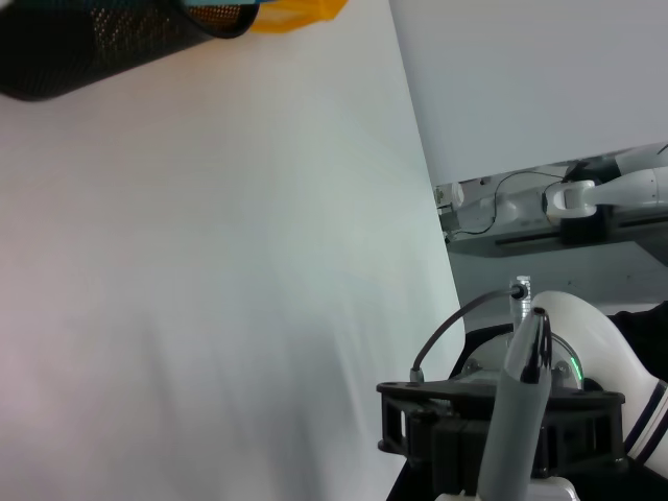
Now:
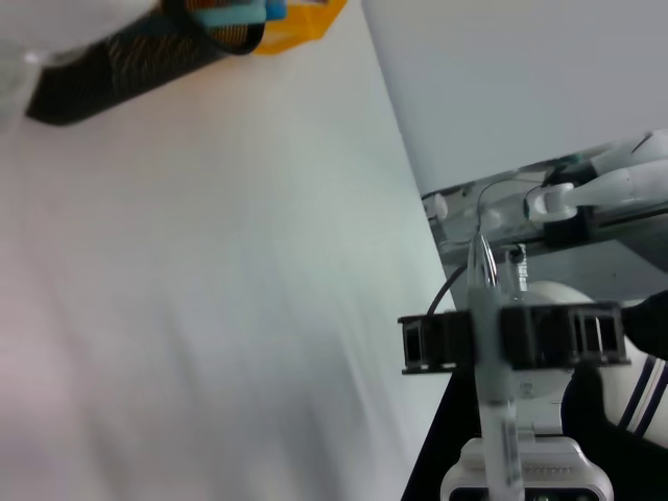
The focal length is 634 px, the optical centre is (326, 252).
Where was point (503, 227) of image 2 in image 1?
[519, 219]
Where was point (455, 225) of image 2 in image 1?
[470, 214]
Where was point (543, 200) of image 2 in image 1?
[562, 196]
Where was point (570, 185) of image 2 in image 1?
[591, 182]
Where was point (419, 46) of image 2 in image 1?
[442, 31]
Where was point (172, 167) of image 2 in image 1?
[159, 151]
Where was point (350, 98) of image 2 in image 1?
[364, 82]
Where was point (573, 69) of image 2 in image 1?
[604, 66]
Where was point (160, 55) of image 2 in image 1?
[135, 34]
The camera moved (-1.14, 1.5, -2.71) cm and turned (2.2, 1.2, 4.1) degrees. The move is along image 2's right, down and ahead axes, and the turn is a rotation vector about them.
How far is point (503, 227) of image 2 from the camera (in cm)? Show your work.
Same point in image 1: (519, 219)
Lens distortion: small
With the camera's turn undone = (519, 219) rotated by (-2.2, -1.2, -4.1) degrees = (502, 230)
Parallax in y = 230 - 227 = 3 px, too small to triangulate
Depth ≈ 186.4 cm
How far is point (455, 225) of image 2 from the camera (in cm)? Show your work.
Same point in image 1: (470, 214)
Lens distortion: small
With the camera's turn undone = (470, 214) rotated by (-2.2, -1.2, -4.1) degrees = (454, 229)
Parallax in y = 229 - 225 = 4 px, too small to triangulate
Depth ≈ 188.2 cm
